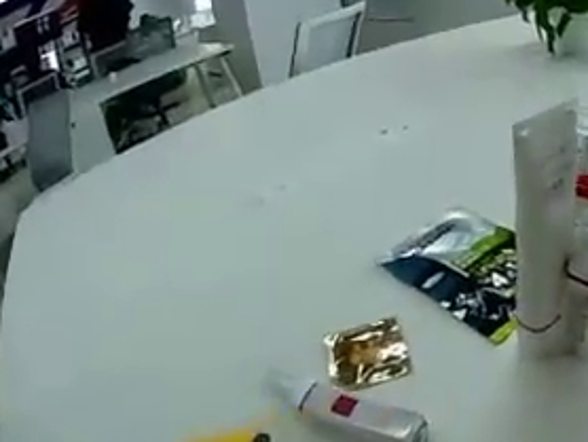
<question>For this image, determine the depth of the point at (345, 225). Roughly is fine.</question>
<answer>About 506 millimeters</answer>
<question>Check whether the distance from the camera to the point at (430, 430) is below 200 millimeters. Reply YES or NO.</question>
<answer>NO</answer>
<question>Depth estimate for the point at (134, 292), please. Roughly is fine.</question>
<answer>About 517 millimeters</answer>
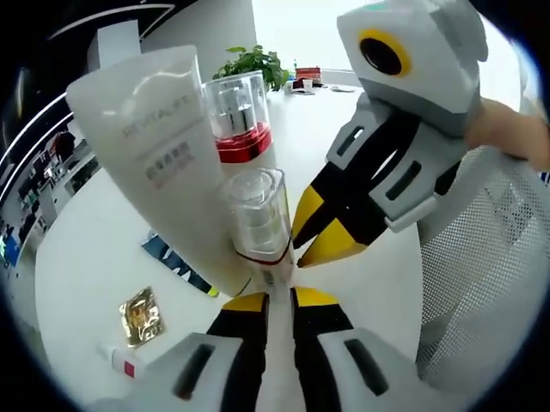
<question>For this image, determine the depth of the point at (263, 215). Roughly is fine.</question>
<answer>About 76 millimeters</answer>
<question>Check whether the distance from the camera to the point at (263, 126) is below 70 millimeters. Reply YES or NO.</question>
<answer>NO</answer>
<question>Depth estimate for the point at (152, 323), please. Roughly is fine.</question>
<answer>About 128 millimeters</answer>
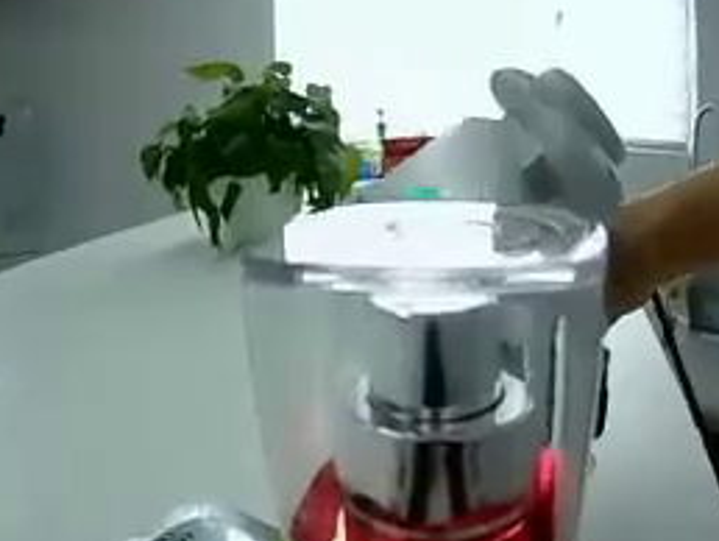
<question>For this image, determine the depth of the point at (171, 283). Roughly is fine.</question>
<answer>About 793 millimeters</answer>
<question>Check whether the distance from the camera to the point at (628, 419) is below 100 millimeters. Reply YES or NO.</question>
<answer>NO</answer>
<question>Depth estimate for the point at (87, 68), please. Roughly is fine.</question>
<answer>About 2734 millimeters</answer>
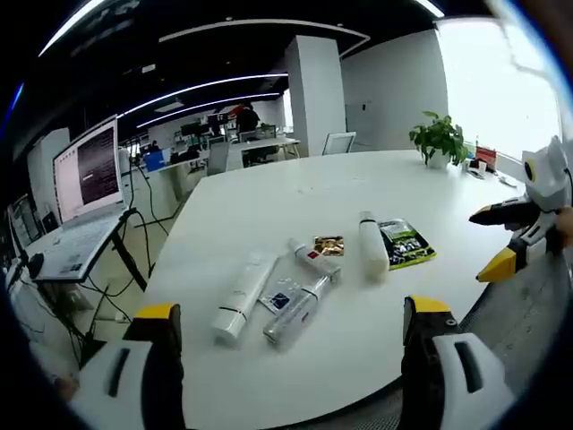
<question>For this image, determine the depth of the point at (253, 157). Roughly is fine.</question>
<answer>About 3437 millimeters</answer>
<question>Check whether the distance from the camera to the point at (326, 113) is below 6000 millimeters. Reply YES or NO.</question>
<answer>YES</answer>
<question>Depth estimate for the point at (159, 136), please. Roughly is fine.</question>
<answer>About 4636 millimeters</answer>
